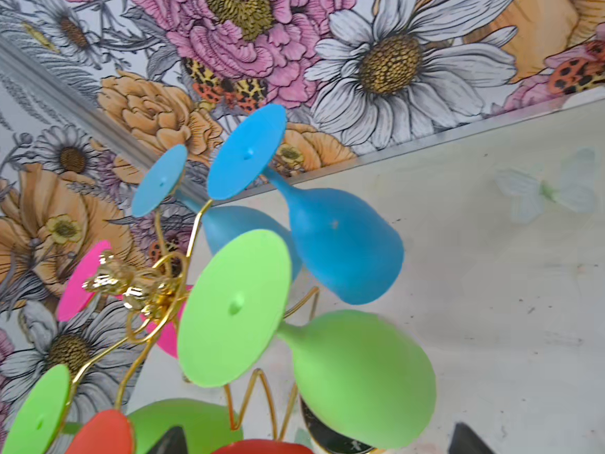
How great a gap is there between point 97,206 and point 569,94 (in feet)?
2.943

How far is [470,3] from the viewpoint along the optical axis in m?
0.422

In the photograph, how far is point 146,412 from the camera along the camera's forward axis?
0.303 metres

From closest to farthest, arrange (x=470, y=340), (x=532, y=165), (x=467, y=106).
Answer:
(x=470, y=340) < (x=532, y=165) < (x=467, y=106)

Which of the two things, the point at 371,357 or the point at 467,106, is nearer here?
the point at 371,357

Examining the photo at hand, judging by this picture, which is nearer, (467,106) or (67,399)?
(67,399)

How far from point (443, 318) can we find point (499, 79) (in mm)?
323

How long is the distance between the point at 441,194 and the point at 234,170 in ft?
1.183

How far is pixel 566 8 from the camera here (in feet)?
1.300

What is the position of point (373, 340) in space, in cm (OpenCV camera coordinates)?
(4.6, 6.8, 21.9)

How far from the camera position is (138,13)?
576mm

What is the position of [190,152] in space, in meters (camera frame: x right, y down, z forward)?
(-0.262, -0.162, 0.852)

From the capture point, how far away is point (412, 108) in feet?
1.859

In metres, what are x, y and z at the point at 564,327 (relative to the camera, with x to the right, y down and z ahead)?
(0.261, 0.094, 0.332)

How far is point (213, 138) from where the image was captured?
78.7cm

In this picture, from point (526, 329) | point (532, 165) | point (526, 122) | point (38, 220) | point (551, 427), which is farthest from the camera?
point (38, 220)

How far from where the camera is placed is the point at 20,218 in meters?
0.702

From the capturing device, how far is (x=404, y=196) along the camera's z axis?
21.47 inches

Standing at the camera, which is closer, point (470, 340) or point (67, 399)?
point (67, 399)

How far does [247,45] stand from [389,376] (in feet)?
1.689

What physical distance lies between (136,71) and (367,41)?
43.9 centimetres

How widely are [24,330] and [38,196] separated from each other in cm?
24.4

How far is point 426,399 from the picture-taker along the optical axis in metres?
0.232
